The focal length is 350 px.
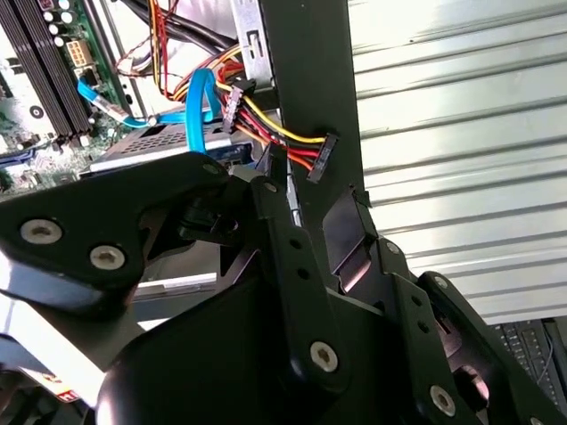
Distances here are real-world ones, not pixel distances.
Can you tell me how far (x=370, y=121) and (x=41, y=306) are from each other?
33.5cm

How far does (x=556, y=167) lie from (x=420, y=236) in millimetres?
157

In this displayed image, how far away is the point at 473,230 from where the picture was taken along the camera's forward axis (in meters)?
0.41

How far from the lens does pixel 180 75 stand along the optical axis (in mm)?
318

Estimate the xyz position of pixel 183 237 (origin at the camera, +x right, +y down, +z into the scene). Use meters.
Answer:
(-0.029, 0.007, 0.102)

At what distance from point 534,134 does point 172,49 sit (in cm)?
36.2

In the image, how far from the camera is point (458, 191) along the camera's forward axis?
0.39 meters

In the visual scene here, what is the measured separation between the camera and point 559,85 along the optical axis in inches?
13.05

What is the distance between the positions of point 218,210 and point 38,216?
0.165 ft

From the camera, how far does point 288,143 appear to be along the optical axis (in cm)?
17.0

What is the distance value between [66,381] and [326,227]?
0.11 metres

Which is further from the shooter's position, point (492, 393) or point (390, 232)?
point (390, 232)

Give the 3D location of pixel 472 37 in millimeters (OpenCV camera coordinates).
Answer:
(170, -157, 312)

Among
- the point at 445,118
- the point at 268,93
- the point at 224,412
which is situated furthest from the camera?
the point at 445,118

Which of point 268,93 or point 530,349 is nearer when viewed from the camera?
point 268,93

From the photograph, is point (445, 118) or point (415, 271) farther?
point (415, 271)

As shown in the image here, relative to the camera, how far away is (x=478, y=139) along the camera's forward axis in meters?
0.36

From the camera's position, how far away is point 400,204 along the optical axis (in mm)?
396

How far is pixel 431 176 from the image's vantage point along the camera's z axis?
0.38 metres

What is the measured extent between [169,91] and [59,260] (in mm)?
295

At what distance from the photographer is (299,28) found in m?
0.15

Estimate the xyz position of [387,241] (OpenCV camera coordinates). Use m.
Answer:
(0.038, 0.010, 0.128)

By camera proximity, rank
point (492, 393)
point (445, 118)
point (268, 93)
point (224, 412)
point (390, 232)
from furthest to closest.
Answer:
point (390, 232), point (445, 118), point (268, 93), point (492, 393), point (224, 412)
